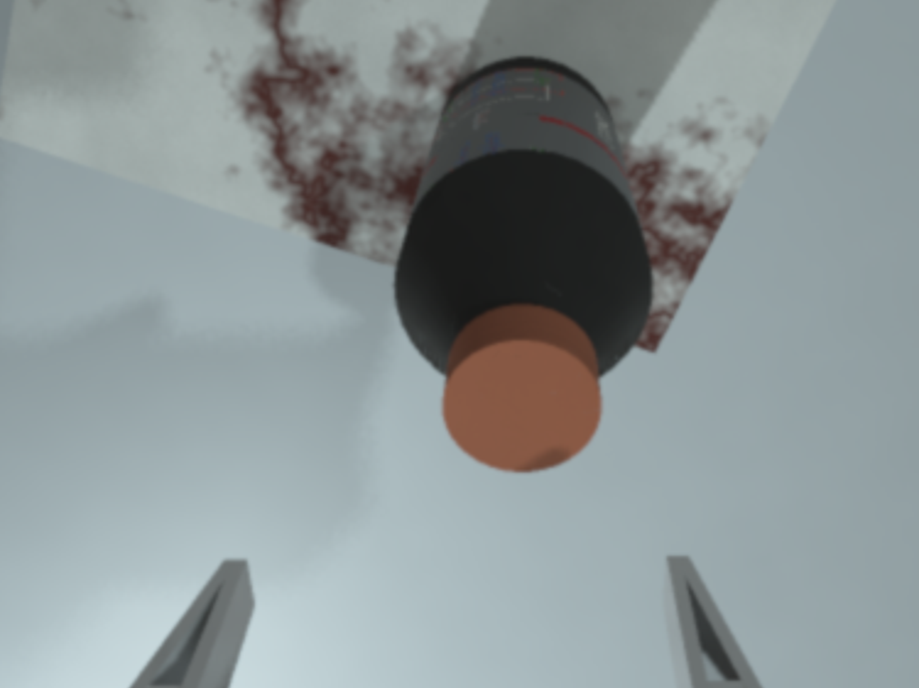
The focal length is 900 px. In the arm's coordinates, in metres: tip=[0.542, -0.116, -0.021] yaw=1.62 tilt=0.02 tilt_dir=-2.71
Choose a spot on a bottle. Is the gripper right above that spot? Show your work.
Bottle: at (523, 263)
Spot straight below the gripper: (474, 410)
Gap right in the image ≈ 0.010 m
Gap up in the image ≈ 0.019 m
Image right, in the arm's axes = (cos(yaw), sin(yaw)) = (cos(1.62), sin(1.62)) = (-0.049, 0.999)
Image up, in the arm's axes = (-sin(yaw), cos(yaw)) = (-0.999, -0.049)
Move = gap right × image right + gap up × image up = 0.010 × (-0.049, 0.999) + 0.019 × (-0.999, -0.049) = (-0.019, 0.009) m
Target = tip + move = (0.542, -0.116) + (-0.019, 0.009) = (0.523, -0.107) m
Distance to move = √((-0.019)² + 0.009²) = 0.021 m
Lined up (within 0.02 m)? 0.021 ≥ 0.02, so no
